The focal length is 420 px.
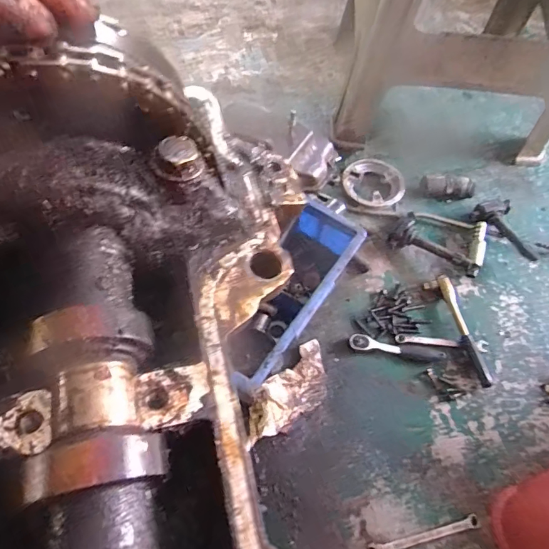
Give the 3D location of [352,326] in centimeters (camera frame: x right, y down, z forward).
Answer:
(13.0, 8.6, 70.0)

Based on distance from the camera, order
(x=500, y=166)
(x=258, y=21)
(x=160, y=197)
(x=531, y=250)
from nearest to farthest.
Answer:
(x=160, y=197) → (x=531, y=250) → (x=500, y=166) → (x=258, y=21)

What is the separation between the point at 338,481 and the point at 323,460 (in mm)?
32

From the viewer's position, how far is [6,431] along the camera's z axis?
0.366 feet

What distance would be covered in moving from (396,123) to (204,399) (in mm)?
921

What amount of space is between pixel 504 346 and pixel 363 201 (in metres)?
0.35

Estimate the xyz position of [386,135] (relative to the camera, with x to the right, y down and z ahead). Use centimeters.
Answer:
(24.0, -29.7, 90.2)

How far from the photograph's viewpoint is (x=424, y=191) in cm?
83.0

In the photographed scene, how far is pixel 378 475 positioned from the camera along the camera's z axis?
1.904ft

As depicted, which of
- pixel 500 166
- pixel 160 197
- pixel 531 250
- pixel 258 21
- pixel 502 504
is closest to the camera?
pixel 160 197

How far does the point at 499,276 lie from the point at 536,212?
0.550 ft

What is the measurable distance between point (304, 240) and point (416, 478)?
0.40 meters

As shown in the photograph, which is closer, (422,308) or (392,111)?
(422,308)

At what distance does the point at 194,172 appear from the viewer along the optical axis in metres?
0.14

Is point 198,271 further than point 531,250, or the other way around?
point 531,250

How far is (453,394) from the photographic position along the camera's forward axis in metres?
0.64

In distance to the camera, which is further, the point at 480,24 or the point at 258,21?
the point at 258,21

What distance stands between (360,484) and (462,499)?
0.14 metres

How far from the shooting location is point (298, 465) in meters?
0.58

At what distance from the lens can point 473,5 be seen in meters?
0.69

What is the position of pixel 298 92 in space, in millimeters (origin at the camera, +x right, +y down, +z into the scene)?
(56, -420, 971)

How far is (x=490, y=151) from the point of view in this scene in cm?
88.2

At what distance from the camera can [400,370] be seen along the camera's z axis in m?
0.67
